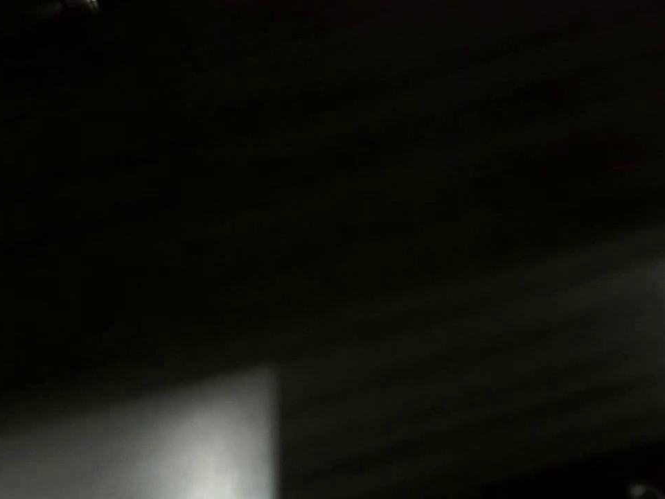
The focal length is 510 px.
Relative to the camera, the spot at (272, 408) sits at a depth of 40 mm.
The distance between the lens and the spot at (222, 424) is 40 mm.
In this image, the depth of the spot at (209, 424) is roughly 40 mm.
